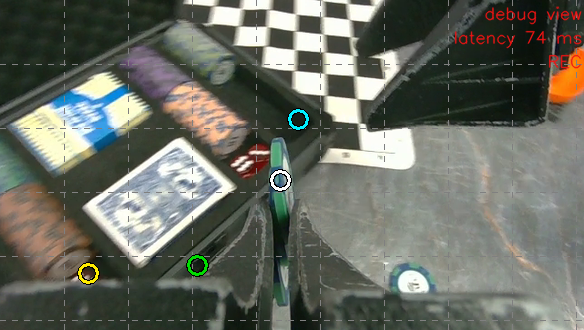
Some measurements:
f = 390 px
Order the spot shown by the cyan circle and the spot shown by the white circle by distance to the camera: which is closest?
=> the spot shown by the white circle
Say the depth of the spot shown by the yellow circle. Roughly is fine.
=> 279 millimetres
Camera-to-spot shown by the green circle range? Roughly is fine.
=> 292 millimetres
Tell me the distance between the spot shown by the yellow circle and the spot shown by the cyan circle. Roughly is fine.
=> 219 millimetres
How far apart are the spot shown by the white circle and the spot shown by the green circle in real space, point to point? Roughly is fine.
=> 187 millimetres
